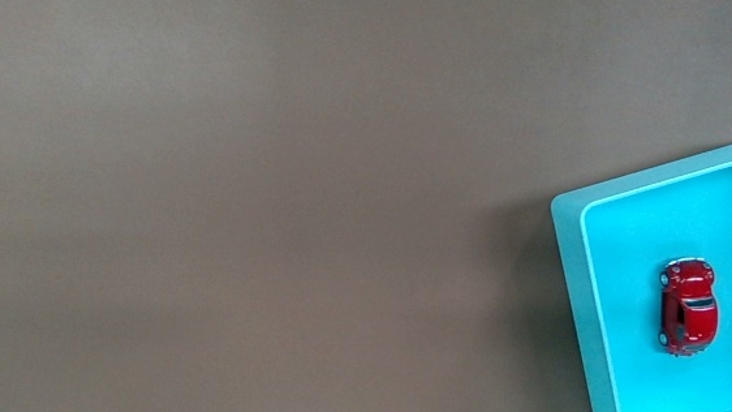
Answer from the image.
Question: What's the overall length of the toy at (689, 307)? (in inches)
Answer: 4.1

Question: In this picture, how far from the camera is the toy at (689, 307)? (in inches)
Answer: 20.1

